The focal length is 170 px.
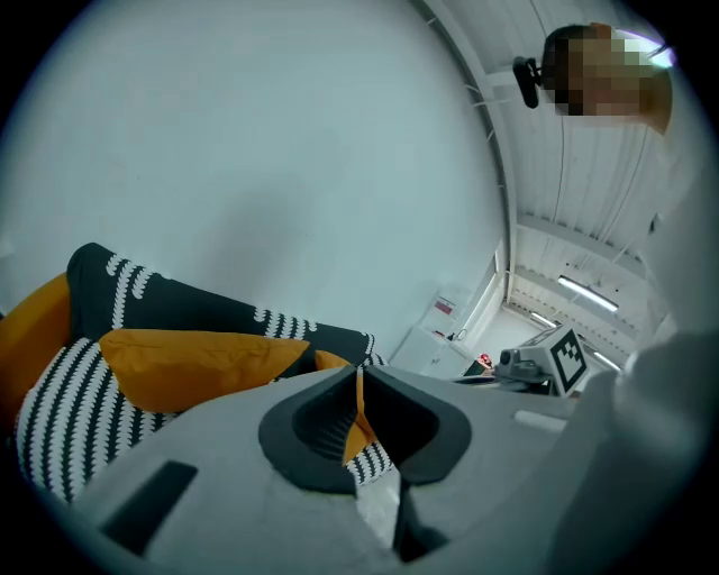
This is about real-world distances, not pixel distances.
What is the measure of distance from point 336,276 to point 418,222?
63.4cm

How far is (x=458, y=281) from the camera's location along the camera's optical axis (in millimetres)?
1743

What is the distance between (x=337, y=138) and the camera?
569 millimetres

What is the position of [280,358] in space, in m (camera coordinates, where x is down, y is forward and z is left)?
(0.218, 0.447, 0.233)

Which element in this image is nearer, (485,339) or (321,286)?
(321,286)

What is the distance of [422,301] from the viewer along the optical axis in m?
1.421

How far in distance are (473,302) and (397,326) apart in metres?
2.759

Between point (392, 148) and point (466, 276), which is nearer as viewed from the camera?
point (392, 148)

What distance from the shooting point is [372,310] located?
3.563 feet

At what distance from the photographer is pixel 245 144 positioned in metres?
0.407

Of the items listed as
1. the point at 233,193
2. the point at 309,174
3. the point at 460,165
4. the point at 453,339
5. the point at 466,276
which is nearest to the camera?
the point at 233,193

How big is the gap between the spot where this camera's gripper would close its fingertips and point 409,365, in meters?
1.478

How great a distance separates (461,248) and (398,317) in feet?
3.066

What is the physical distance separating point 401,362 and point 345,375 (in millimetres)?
1529

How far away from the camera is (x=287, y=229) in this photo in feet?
2.026

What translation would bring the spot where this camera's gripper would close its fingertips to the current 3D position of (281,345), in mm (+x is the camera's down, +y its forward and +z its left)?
(130, 356, 243)

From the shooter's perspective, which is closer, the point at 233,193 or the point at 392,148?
the point at 233,193

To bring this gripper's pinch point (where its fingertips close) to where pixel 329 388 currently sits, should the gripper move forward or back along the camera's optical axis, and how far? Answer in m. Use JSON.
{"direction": "back", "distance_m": 0.034}

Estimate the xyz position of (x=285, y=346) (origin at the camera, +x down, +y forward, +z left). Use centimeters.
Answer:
(19.0, 47.7, 22.6)

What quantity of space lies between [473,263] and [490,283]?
2.475 meters

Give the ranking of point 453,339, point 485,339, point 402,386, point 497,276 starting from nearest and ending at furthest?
point 402,386 → point 453,339 → point 497,276 → point 485,339

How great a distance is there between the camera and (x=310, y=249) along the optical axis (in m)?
0.706

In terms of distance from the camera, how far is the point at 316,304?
828mm

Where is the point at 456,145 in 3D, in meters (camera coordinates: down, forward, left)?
(-1.041, 0.951, -0.722)

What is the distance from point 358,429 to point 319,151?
1.078 m

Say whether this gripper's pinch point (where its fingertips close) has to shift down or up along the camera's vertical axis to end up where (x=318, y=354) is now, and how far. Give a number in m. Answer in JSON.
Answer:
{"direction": "down", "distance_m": 0.244}

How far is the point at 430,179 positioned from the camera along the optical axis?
935 millimetres
